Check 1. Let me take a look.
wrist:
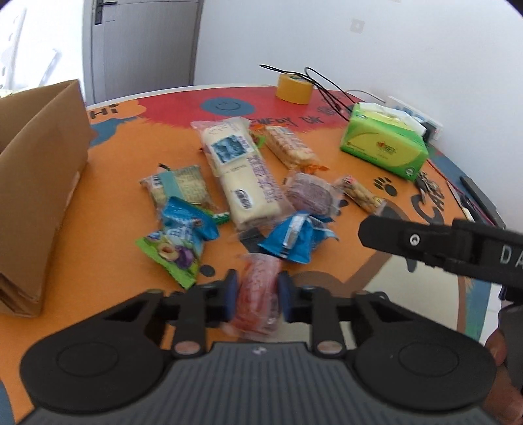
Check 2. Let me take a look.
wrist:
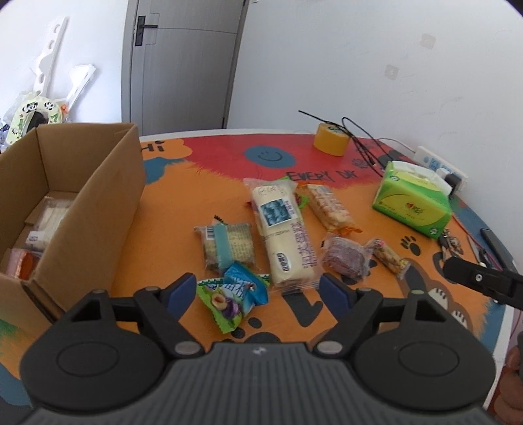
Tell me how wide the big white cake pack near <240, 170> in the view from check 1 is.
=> 0.044 meters.
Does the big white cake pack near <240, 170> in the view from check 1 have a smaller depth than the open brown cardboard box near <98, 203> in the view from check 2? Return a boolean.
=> False
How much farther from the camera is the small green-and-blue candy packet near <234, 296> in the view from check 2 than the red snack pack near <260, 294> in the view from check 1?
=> 0.052 meters.
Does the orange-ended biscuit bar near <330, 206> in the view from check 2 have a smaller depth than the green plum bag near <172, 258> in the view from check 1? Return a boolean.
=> False
